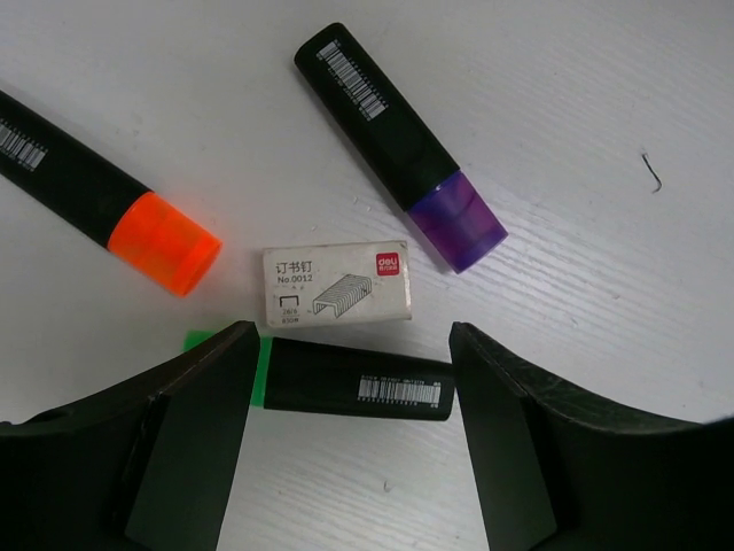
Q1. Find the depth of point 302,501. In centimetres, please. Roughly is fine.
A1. About 18 centimetres.

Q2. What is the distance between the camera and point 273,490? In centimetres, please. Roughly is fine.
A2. 18 centimetres from the camera.

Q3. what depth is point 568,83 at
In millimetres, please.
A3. Somewhere near 187 millimetres.

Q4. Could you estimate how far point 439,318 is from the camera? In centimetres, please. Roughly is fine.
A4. Looks like 19 centimetres.

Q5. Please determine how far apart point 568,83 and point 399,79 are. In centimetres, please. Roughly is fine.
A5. roughly 7 centimetres

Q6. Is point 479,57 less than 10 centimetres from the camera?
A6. No.

